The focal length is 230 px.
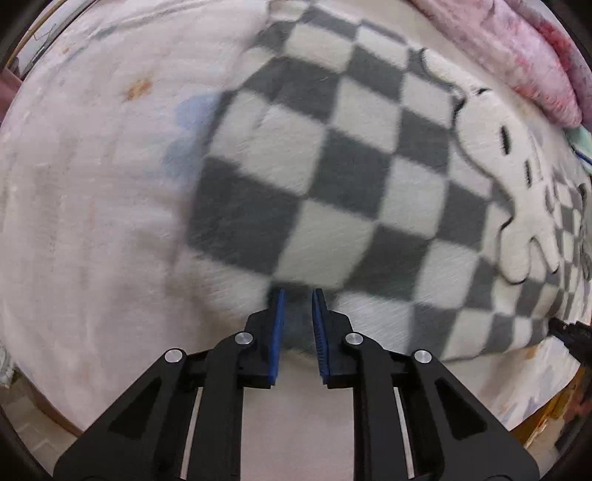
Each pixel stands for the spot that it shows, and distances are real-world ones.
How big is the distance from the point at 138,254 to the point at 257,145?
103 millimetres

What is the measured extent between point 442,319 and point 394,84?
182mm

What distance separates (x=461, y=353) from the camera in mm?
134

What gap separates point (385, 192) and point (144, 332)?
180 millimetres

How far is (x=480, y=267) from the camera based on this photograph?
136mm

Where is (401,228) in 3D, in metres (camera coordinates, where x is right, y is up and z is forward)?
(0.065, 0.006, 0.130)

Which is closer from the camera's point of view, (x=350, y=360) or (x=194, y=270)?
(x=350, y=360)

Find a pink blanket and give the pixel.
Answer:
[518, 48]

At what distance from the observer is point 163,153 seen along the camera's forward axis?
4.96 inches

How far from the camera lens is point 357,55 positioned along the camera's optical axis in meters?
0.13

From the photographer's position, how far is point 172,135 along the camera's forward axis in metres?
0.13

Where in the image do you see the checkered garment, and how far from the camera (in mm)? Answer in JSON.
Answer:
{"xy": [333, 178], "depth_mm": 126}

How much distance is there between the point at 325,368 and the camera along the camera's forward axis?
67 millimetres

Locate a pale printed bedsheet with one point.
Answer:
[93, 185]

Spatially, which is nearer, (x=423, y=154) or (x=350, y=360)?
(x=350, y=360)

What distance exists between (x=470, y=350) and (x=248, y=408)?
18.5 centimetres

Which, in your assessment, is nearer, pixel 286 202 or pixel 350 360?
pixel 350 360

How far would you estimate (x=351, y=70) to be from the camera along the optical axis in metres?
0.13

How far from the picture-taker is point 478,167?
0.14 metres

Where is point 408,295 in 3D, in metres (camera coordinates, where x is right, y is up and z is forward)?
(0.071, -0.036, 0.130)
